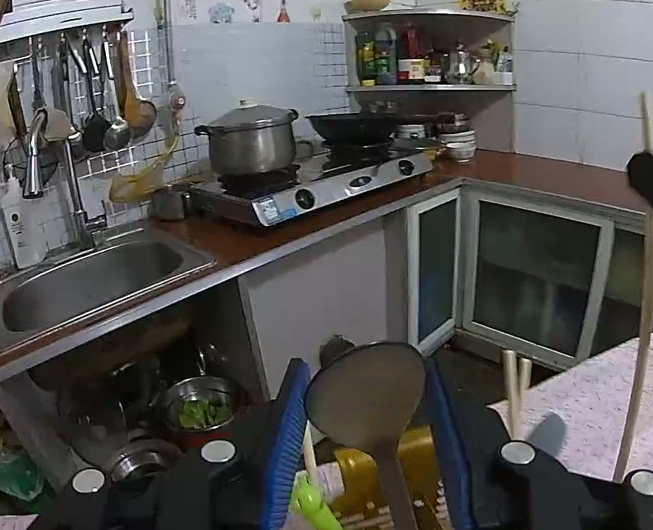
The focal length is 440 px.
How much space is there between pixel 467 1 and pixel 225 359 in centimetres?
183.6

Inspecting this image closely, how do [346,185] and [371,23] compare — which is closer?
[346,185]

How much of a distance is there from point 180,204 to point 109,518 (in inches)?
49.16

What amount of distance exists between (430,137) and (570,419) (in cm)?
157.5

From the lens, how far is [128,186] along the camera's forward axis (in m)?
1.187

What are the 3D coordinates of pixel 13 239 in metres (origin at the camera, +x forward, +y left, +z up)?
(0.966, 0.862, 0.068)

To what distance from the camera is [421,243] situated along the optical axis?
4.538ft

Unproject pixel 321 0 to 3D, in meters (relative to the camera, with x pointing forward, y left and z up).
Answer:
(1.533, 0.041, 1.067)

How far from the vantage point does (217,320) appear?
1088 millimetres

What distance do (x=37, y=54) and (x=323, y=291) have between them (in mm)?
1056

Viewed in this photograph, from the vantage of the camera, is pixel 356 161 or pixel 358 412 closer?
pixel 358 412

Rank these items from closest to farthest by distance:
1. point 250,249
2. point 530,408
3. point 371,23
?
point 530,408 → point 250,249 → point 371,23

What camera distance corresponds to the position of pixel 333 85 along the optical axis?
67.20 inches

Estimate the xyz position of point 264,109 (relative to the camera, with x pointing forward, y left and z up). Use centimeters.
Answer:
(110.5, 17.0, 41.4)

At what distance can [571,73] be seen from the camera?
148.7cm

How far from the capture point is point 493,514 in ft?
0.199

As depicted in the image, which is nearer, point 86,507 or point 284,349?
point 86,507

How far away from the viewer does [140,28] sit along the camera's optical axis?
111.1cm

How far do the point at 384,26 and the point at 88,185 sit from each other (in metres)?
1.307

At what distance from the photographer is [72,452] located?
1.110 m

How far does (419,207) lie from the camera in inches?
51.82

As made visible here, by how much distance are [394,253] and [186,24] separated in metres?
1.011

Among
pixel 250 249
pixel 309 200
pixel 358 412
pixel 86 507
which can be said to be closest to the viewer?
pixel 86 507
